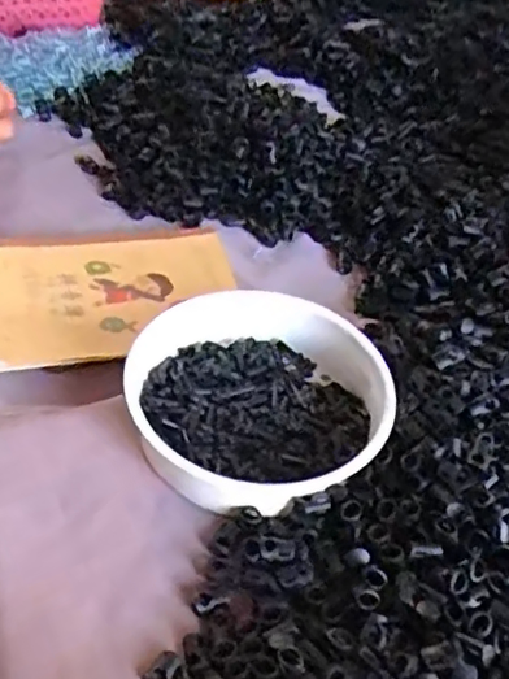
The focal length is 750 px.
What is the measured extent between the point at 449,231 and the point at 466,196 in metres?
0.058

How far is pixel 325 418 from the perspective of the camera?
480 mm

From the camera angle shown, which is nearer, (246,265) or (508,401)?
(508,401)

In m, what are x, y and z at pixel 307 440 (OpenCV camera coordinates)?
(0.033, 0.064, 0.465)

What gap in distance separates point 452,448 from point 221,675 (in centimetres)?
18.7

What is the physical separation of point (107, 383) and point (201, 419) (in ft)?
0.272

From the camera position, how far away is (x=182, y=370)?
494mm

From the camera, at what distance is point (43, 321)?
54.0cm

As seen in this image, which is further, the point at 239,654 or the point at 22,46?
the point at 22,46

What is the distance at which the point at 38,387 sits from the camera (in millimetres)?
503

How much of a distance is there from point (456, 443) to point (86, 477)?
0.220 metres

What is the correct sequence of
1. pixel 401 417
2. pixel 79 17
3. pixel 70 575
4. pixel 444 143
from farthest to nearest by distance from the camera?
pixel 79 17, pixel 444 143, pixel 401 417, pixel 70 575

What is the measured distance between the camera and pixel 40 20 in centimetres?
85.3

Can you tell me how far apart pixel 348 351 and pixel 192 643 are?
221 mm

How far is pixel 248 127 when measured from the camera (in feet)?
2.264

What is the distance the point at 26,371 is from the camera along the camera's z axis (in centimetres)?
50.8

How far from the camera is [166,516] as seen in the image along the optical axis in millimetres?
429

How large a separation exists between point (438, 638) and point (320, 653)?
2.38 inches

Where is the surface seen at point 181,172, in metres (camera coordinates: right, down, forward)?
(-0.066, -0.149, 0.679)

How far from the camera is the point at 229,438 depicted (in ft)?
1.507

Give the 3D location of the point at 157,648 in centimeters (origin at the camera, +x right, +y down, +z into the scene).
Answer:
(-5.0, 15.8, 37.1)

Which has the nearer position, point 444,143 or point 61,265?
point 61,265

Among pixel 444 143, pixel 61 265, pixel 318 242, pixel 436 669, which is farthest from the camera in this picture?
pixel 444 143
